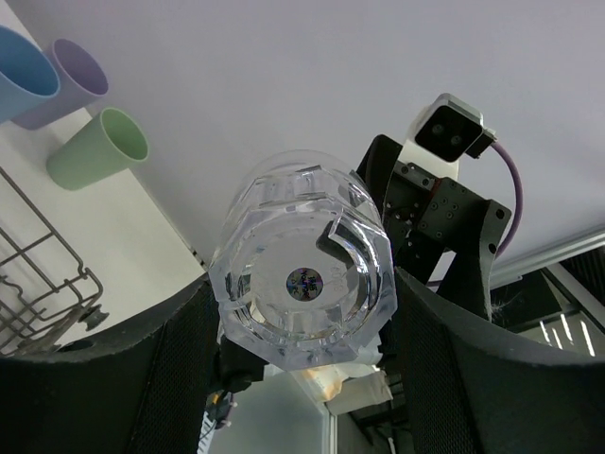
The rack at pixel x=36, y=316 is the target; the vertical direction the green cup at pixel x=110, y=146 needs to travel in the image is down.
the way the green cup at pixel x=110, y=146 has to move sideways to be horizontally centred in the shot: right.
